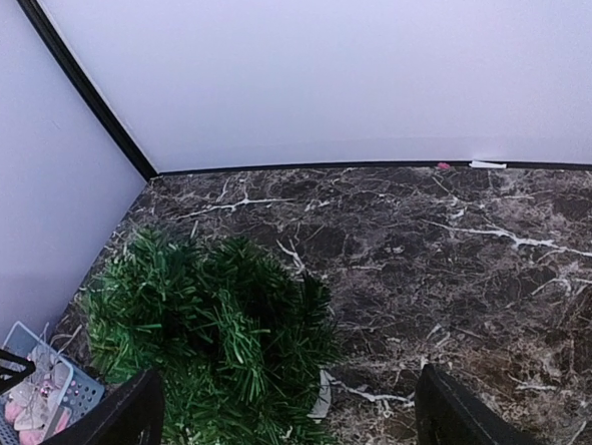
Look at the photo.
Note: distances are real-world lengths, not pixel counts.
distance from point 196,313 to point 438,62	455 mm
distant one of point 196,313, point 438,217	point 438,217
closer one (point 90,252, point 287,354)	point 287,354
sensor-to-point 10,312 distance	540 mm
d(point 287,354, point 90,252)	742 mm
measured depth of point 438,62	428 mm
